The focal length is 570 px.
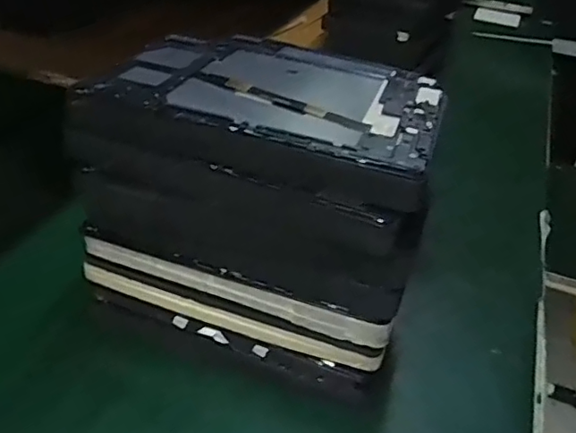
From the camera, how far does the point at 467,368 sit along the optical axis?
485 mm

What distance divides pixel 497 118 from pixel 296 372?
3.534 ft

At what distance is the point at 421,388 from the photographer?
0.467 meters

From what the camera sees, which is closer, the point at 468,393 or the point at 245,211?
the point at 245,211

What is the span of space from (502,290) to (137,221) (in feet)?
1.133

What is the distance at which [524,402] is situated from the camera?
0.465 meters

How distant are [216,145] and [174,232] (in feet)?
0.267

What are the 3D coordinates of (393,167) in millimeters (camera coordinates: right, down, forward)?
(62, -29, 338)

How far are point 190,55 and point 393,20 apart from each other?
0.545 m

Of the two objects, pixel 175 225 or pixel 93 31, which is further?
pixel 93 31

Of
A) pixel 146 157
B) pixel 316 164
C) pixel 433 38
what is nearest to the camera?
pixel 316 164

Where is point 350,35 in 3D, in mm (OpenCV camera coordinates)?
(102, -297, 934)

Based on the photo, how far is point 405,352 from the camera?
19.18 inches

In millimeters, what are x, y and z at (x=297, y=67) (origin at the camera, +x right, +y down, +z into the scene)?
(8, -120, 461)

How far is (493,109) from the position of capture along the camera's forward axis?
4.354 ft

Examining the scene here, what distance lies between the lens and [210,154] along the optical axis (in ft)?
1.208

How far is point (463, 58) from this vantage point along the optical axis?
1323 mm

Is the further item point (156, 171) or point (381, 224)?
point (156, 171)

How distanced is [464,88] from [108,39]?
2.631ft

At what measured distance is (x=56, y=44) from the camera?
3.238ft

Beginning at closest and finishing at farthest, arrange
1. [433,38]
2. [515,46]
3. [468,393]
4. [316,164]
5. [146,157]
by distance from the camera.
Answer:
[316,164] → [146,157] → [468,393] → [433,38] → [515,46]

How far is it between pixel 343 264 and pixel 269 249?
51mm

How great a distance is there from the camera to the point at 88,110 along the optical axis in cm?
37.7
